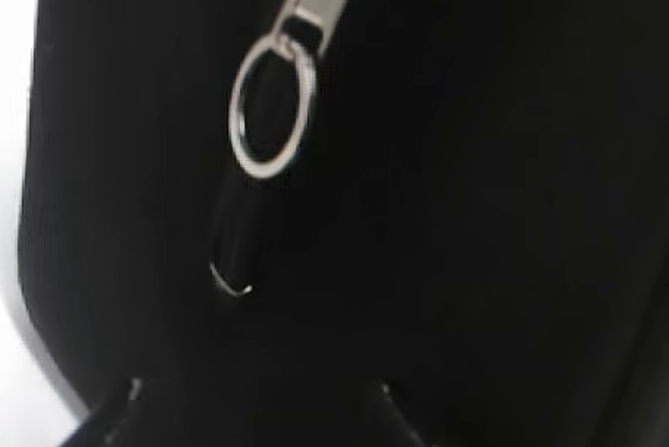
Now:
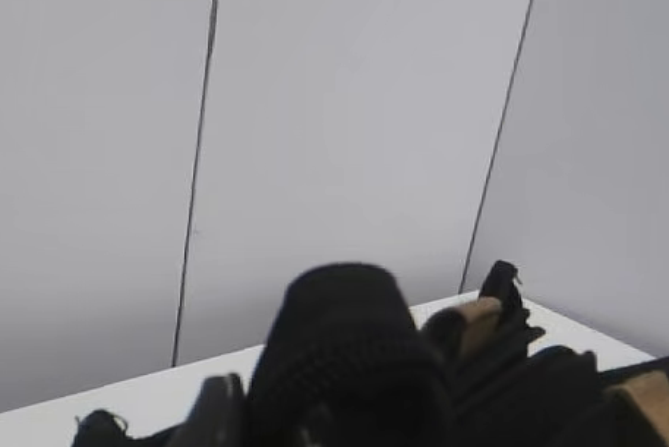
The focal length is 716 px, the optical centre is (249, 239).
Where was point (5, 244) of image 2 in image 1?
out of view
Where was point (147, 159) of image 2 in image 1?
out of view
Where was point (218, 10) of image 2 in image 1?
out of view
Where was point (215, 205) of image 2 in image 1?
out of view
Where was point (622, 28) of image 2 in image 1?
out of view
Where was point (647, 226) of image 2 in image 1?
out of view
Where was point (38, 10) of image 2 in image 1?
out of view
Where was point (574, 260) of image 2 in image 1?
out of view
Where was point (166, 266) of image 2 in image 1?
out of view
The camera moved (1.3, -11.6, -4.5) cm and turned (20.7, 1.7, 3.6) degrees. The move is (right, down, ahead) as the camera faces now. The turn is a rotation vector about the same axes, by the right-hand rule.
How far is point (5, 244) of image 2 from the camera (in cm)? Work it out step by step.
In image 1: out of view, so can't triangulate
Depth by eye ≈ 53.9 cm
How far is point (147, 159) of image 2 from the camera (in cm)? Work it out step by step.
In image 1: out of view, so can't triangulate
Depth by eye ≈ 58.1 cm
